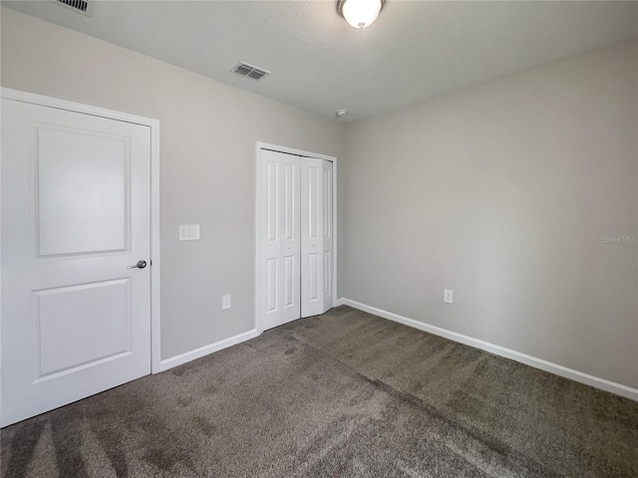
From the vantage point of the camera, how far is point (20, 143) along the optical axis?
1684 mm

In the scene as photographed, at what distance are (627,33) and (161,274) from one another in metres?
3.79

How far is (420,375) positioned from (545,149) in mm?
2102

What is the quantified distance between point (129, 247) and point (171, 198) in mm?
502

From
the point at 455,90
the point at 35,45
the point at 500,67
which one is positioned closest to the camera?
the point at 35,45

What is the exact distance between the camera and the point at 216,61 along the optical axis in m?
2.20

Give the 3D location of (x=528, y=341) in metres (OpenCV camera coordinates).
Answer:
(1.81, 0.88, 2.36)

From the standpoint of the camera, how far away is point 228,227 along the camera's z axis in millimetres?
2668

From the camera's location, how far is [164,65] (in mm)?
2227

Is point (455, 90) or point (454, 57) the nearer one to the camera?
point (454, 57)

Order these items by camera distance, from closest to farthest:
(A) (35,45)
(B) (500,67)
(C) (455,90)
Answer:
1. (A) (35,45)
2. (B) (500,67)
3. (C) (455,90)

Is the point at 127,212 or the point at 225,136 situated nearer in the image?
the point at 127,212

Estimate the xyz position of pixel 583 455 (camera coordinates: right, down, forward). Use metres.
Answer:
(1.42, 1.17, 1.47)

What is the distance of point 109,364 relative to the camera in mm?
2037

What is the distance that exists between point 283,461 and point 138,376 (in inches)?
57.3

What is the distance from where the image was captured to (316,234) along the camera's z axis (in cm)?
346

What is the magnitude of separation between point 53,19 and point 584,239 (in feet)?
13.0

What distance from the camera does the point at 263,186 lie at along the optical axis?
2910 mm

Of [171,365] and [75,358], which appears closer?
[75,358]

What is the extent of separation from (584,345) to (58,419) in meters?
3.73

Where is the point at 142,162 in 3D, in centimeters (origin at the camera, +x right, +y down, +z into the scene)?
(-137, -59, 212)

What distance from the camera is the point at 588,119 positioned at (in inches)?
80.4

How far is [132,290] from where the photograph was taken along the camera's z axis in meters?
2.12
